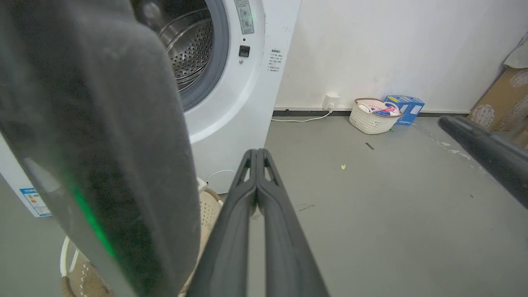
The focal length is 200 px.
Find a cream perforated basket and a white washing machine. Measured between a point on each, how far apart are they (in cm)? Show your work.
Cream perforated basket: at (371, 123), depth ≈ 123.7 cm
White washing machine: at (226, 36), depth ≈ 39.6 cm
Gap in the image plane ≈ 75.4 cm
Depth gap = 123.7 − 39.6 = 84.1 cm
Total distance = √(gap in the image plane² + depth gap²) = √(75.4² + 84.1²) = 113.0 cm
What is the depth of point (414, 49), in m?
1.182
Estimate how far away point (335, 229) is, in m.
0.691
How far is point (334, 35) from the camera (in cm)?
102.4
